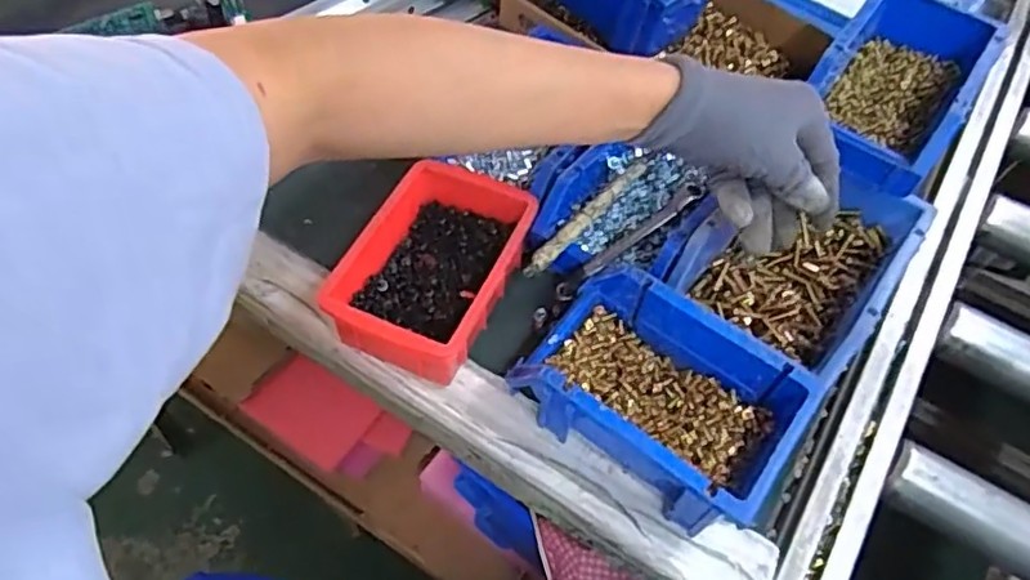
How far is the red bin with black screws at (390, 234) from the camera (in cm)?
50.2
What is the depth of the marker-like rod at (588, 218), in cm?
52.4
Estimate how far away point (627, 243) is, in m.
0.517
